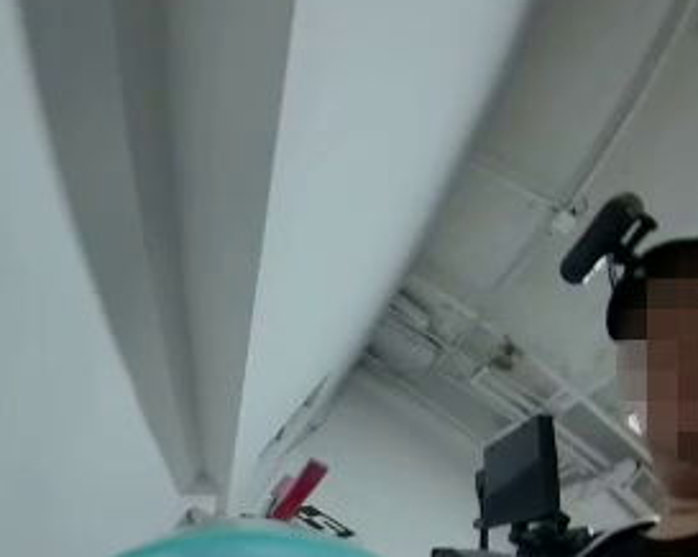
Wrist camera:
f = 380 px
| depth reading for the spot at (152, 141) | 0.45 m. |
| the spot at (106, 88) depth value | 0.35 m. |
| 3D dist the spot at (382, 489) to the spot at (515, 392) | 1.09 m. |
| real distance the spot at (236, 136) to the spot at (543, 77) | 1.67 m. |
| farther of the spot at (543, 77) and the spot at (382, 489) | The spot at (382, 489). |
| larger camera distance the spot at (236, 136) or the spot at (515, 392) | The spot at (515, 392). |
